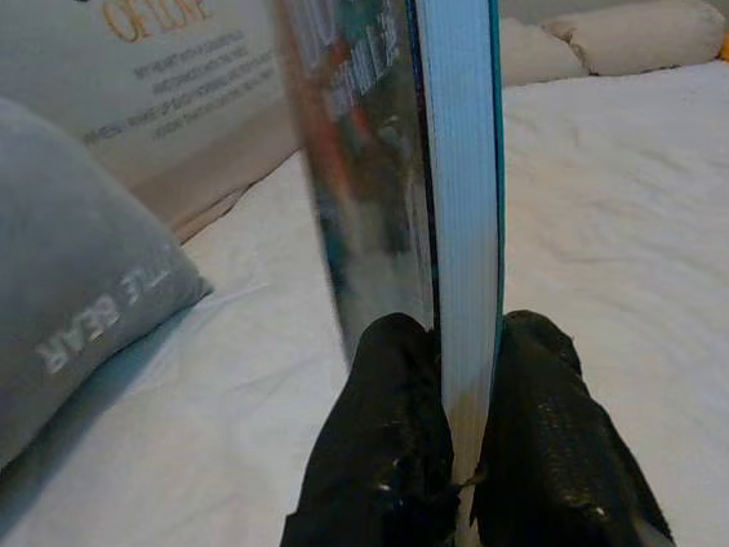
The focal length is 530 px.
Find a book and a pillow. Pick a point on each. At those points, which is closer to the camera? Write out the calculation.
Book: at (356, 49), depth ~ 10.7 cm
Pillow: at (632, 39), depth ~ 96.2 cm
Compare the depths: 10.7 < 96.2
Closer to the camera: book
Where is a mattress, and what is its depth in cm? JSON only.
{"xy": [666, 191], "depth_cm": 55.7}
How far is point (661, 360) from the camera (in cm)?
35.2
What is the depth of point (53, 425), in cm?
37.1
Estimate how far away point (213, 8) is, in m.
0.699
